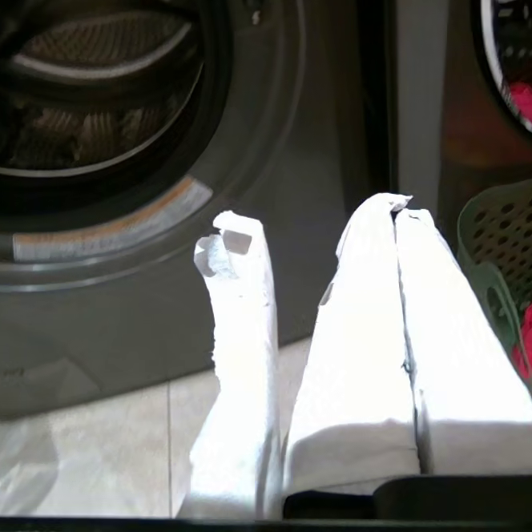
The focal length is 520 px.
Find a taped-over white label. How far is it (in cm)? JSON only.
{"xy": [110, 236], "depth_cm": 63.0}
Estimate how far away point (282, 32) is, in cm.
50.4
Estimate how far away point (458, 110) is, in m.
0.574
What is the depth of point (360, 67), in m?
0.559
